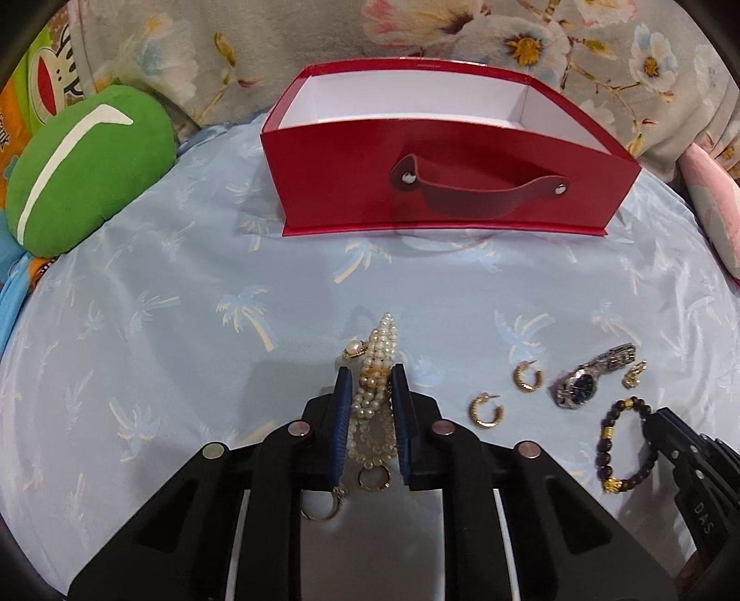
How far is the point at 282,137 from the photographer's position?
150 millimetres

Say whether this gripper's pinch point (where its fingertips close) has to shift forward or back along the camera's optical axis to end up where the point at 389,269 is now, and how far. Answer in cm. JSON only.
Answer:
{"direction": "forward", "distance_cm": 6.2}

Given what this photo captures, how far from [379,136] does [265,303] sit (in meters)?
0.128

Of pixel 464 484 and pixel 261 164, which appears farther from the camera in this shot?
pixel 261 164

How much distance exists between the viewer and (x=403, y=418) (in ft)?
0.263

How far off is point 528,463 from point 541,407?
0.090 m

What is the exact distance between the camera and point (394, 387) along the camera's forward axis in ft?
0.332

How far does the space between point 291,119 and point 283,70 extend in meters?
0.235

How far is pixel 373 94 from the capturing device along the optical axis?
31.6cm

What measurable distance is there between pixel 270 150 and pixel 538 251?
0.215m

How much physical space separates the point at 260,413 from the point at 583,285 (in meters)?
0.244

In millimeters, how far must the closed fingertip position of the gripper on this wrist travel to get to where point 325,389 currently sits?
27

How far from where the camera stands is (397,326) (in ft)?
0.536

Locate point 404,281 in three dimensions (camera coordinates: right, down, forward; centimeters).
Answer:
(2.3, -1.2, 18.5)

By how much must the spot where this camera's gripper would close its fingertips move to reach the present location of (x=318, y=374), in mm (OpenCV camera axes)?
(-27, 4, 14)

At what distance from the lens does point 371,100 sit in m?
0.324

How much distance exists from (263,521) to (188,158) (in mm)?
456

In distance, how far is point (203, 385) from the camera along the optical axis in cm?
13.8

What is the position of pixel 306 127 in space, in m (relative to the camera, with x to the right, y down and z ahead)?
(-0.038, -0.104, 0.146)

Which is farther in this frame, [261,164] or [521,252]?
[261,164]

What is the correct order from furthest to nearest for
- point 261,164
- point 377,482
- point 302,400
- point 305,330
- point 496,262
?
point 261,164 > point 496,262 > point 305,330 > point 302,400 > point 377,482

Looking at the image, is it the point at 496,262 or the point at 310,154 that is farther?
the point at 496,262

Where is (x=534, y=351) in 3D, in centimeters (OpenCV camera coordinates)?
(9.9, 3.1, 14.9)

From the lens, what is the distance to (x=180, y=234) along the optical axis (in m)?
0.226

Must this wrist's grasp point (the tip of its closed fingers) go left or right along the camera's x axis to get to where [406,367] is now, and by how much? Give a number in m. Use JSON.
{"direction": "right", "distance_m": 0.019}

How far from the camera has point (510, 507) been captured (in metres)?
0.052

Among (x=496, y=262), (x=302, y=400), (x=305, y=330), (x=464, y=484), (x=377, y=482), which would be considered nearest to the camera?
(x=464, y=484)
